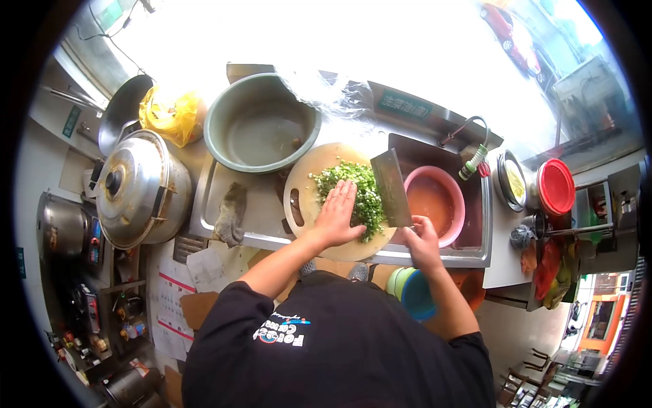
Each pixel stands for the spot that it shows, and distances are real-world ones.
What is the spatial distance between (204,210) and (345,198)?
17.75 inches

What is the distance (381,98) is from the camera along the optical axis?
65.0 centimetres

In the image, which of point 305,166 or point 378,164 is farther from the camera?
point 305,166

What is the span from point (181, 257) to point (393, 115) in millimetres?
1561

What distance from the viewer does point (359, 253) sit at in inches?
24.31

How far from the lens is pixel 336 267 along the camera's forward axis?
4.416 ft

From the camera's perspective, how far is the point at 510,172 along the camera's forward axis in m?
0.726

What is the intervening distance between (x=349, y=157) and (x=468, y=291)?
119.2 centimetres

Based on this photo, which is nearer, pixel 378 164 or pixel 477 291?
pixel 378 164

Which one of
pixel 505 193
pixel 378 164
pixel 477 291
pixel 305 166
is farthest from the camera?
pixel 477 291

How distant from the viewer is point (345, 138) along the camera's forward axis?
0.698 meters

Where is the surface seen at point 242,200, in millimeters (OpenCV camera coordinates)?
(-269, -26, 588)

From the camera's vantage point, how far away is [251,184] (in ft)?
2.054

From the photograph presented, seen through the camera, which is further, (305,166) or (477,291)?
(477,291)

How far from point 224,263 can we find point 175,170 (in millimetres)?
953

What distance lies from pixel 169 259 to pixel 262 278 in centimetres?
142.0

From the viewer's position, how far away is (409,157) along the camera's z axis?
1.883 m

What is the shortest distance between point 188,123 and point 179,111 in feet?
0.174

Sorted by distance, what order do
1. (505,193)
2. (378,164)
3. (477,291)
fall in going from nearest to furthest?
1. (378,164)
2. (505,193)
3. (477,291)

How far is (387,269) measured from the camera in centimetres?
146.0

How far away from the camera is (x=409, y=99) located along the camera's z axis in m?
0.632

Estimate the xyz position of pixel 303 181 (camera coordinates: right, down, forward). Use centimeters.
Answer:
(-8.6, -8.3, 61.7)

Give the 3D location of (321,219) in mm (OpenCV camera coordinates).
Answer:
(-26, 22, 483)
